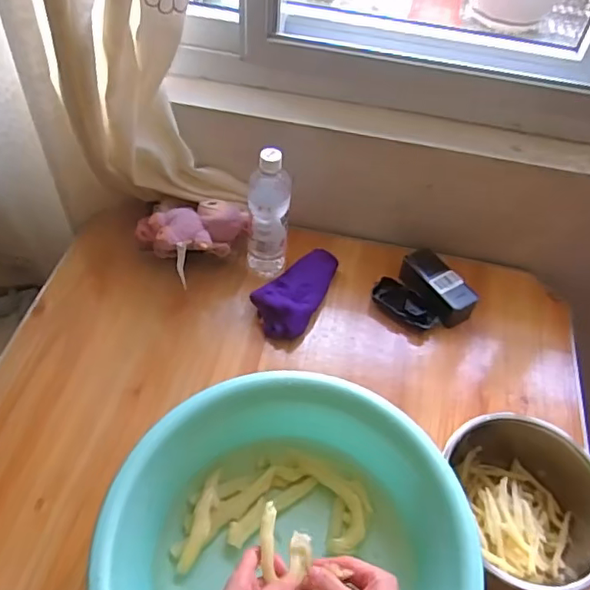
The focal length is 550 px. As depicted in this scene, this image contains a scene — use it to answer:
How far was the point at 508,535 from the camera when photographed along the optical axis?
0.633m

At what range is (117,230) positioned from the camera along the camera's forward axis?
0.970m

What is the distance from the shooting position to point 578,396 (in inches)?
32.13

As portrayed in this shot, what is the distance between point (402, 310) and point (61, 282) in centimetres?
55.9

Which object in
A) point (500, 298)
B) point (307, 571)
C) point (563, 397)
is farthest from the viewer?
point (500, 298)

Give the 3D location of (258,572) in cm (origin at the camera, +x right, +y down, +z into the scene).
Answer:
(-3.7, 27.8, 54.7)

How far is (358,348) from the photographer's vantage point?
33.31 inches

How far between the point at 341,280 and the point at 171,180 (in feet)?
1.061

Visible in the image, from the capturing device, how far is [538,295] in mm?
911

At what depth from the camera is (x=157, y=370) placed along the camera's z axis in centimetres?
80.4

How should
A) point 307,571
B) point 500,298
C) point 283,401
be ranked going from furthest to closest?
point 500,298
point 283,401
point 307,571

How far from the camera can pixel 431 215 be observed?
0.879 m

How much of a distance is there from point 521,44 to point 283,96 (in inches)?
15.29

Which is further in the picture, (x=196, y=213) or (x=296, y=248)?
(x=296, y=248)

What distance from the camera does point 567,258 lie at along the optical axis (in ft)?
3.060

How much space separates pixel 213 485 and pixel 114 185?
505 mm

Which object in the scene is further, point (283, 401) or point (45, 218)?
point (45, 218)

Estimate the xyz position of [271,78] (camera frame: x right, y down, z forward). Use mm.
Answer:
(-36, -332, 840)

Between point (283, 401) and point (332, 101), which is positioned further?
point (332, 101)

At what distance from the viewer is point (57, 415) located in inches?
29.44

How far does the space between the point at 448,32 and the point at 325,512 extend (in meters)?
0.794

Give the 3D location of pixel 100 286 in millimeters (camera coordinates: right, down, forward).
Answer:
(-320, -15, 900)

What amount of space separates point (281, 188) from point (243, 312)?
0.673ft
